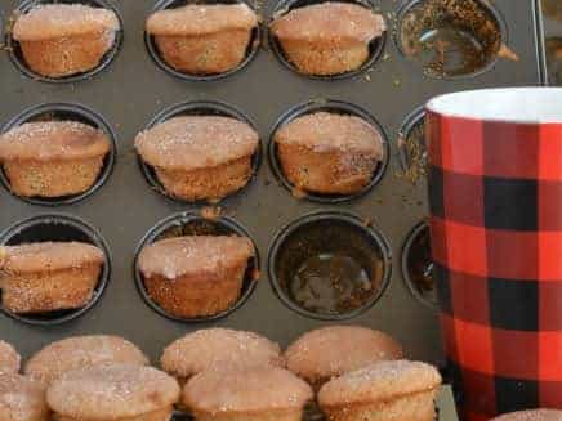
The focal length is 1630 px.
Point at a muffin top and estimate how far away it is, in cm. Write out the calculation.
Position in the image: (112, 392)
Opposite edges: (48, 395), (178, 388)
Span in the image = sqrt((178 - 48)^2 + (395 - 388)^2) = 130 px
Actual span ≈ 5.0 cm
Depth = focal length * actual span / span in the image = 1630 * 5.0 / 130 = 62.7 cm
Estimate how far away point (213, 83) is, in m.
0.751
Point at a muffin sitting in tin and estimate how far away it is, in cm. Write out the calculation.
Position in the image: (199, 155)
Opposite edges: (137, 151), (250, 157)
Span in the image = sqrt((250 - 137)^2 + (157 - 151)^2) = 113 px
Actual span ≈ 5.1 cm
Depth = focal length * actual span / span in the image = 1630 * 5.1 / 113 = 73.6 cm
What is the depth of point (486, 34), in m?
0.765
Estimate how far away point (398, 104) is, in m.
0.744
